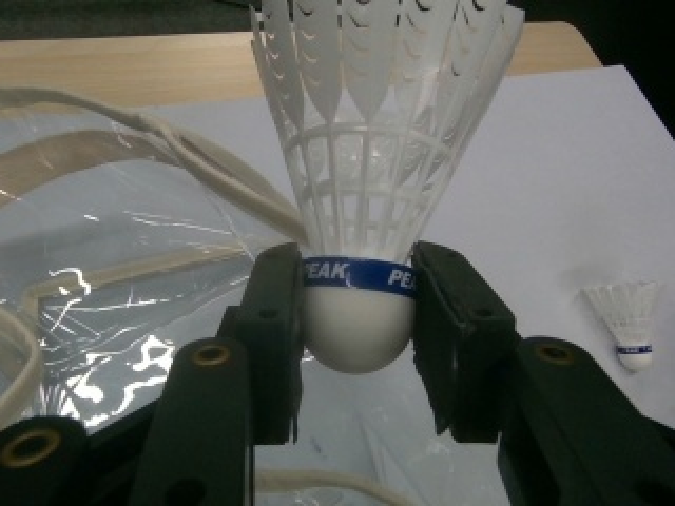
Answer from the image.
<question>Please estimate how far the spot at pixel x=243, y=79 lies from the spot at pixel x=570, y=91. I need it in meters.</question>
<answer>Best guess: 0.391 m.</answer>
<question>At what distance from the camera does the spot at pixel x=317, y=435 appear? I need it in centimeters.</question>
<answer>32.1 cm or so.</answer>
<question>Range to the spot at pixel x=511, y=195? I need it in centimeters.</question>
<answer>Estimated at 46.8 cm.</answer>
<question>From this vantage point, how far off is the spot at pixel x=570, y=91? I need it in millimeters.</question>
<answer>The camera is 561 mm from the spot at pixel x=570, y=91.</answer>
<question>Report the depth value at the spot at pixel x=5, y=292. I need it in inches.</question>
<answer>About 11.4 in.</answer>
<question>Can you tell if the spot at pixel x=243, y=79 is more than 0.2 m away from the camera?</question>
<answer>Yep</answer>
